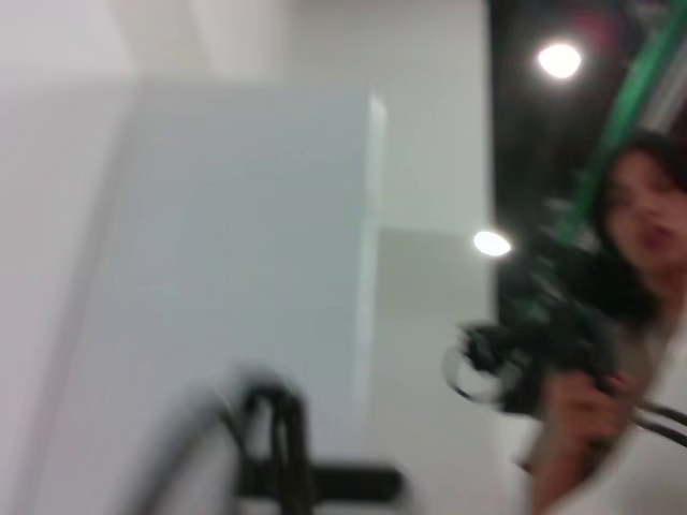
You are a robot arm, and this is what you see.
Is point [186, 221] in excess of 0.3 m from the lens? Return a boolean. Answer: true
Distance of point [184, 162] from the lens? Answer: Roughly 0.89 m from the viewpoint.
Give the depth of point [433, 134] relative to the camera. Answer: About 1.67 m.
